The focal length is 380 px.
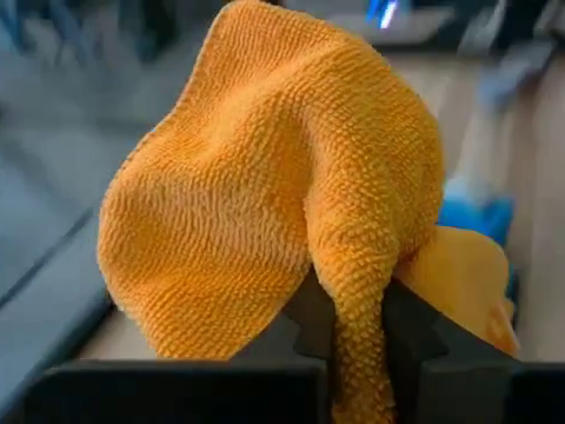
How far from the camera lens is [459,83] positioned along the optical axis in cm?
64.1

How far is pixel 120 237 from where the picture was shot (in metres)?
0.116

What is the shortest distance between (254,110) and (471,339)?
0.075 metres

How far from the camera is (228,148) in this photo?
0.344 ft

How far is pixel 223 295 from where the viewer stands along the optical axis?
0.108 metres

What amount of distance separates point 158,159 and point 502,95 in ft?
2.029

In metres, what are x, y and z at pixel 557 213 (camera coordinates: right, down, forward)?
(0.301, 0.002, 0.394)

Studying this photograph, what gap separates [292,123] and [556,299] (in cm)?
35.2

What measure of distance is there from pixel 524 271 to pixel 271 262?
350 mm

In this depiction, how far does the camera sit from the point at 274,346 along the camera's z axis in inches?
2.40

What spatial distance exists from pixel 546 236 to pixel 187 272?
40.4 centimetres

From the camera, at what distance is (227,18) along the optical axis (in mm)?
122

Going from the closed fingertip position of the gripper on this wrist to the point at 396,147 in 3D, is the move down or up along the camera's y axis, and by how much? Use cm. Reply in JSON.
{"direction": "up", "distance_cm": 3.7}

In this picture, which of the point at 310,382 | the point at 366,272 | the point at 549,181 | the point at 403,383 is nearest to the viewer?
the point at 310,382

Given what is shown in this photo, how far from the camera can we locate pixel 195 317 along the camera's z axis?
10.6 cm

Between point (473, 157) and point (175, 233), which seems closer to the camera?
point (175, 233)

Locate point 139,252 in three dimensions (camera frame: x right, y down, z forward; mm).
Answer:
(-43, 12, 117)

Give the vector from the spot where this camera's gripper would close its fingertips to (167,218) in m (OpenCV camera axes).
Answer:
(-0.051, -0.018, 0.006)

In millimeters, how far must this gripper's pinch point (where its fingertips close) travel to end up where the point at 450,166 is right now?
449

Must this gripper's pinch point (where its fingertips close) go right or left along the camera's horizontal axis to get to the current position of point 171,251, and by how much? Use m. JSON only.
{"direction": "left", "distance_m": 0.051}

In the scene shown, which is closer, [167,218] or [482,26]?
[167,218]

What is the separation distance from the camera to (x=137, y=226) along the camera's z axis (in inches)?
4.58

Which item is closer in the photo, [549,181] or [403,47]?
[549,181]

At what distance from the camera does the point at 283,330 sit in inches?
2.62

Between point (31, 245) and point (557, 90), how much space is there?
247.0 centimetres

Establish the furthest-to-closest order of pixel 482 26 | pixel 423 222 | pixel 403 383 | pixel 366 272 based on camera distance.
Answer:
pixel 482 26
pixel 423 222
pixel 366 272
pixel 403 383

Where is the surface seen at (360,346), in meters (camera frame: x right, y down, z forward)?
(0.016, 0.027, 0.076)
